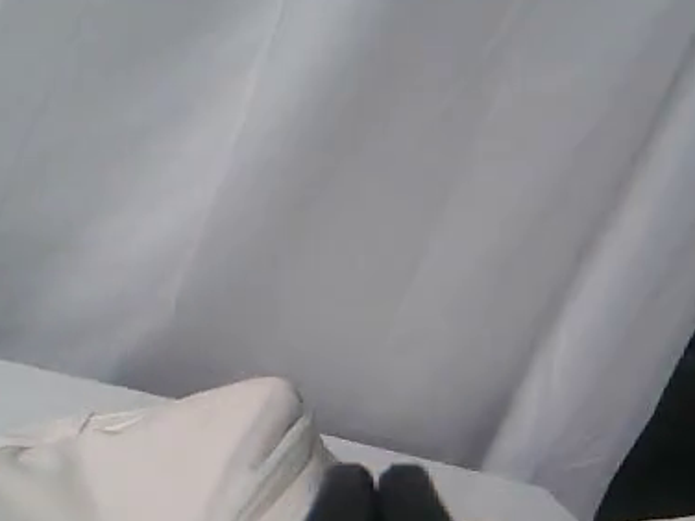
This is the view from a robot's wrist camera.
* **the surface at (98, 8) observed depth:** 72.0 cm
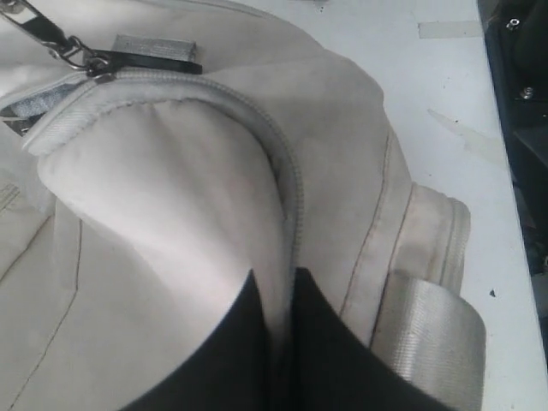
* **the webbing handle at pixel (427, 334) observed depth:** 15.8 cm
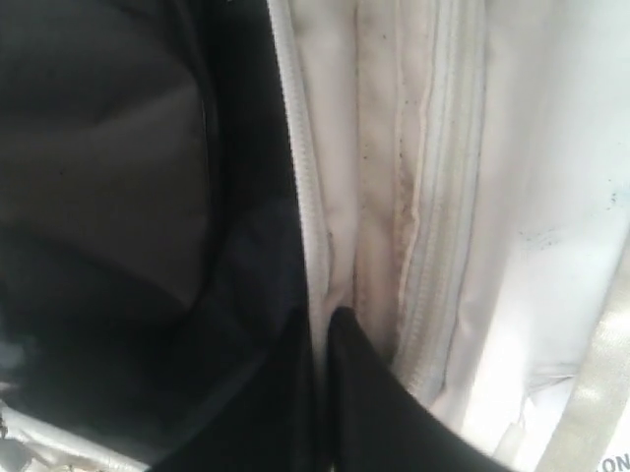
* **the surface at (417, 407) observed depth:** 7.6 cm
